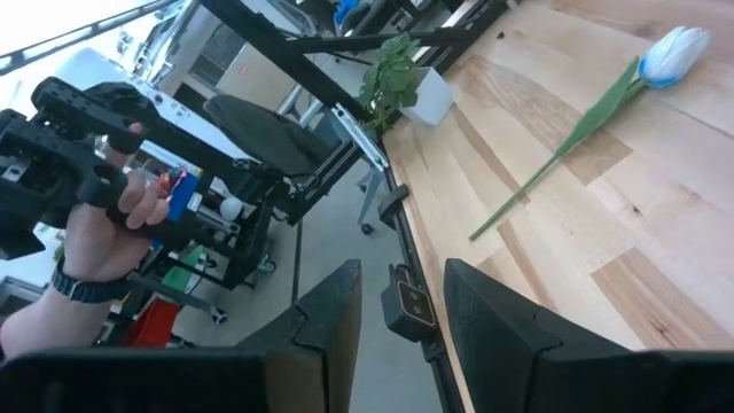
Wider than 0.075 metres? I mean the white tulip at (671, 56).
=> Nope
